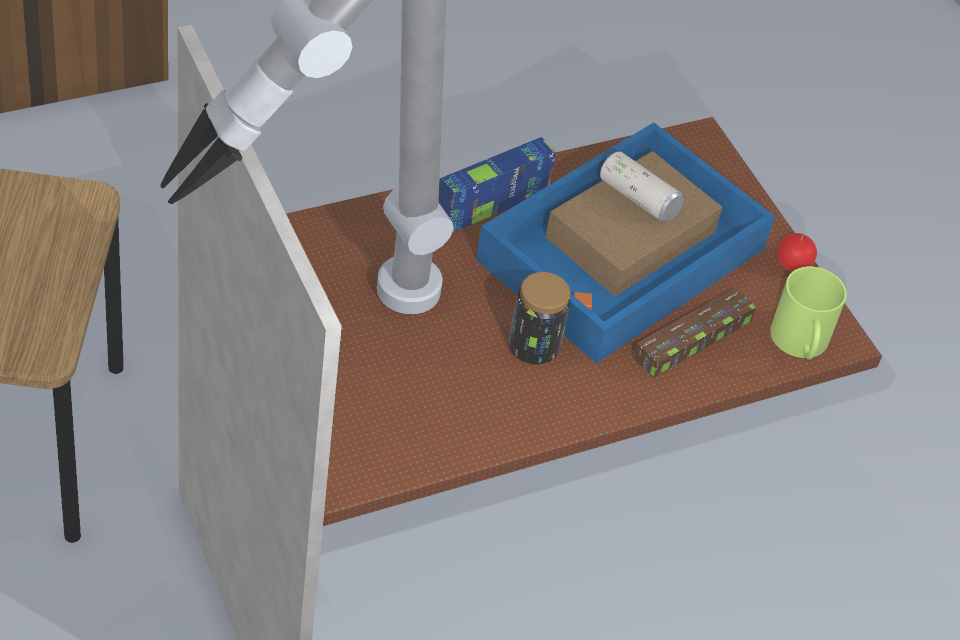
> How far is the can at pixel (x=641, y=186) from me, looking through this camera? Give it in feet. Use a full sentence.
The camera depth at the can at pixel (x=641, y=186) is 9.7 ft.
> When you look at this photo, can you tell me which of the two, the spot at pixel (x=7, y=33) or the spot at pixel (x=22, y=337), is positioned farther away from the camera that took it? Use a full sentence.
From the camera's viewpoint, the farther of the spot at pixel (x=7, y=33) and the spot at pixel (x=22, y=337) is the spot at pixel (x=7, y=33).
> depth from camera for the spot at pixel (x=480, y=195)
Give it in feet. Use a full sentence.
Along the camera's viewing axis, the spot at pixel (x=480, y=195) is 9.7 ft out.
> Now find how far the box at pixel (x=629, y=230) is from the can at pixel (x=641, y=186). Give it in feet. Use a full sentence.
A string stretched from the can at pixel (x=641, y=186) to the box at pixel (x=629, y=230) would measure 0.2 ft.
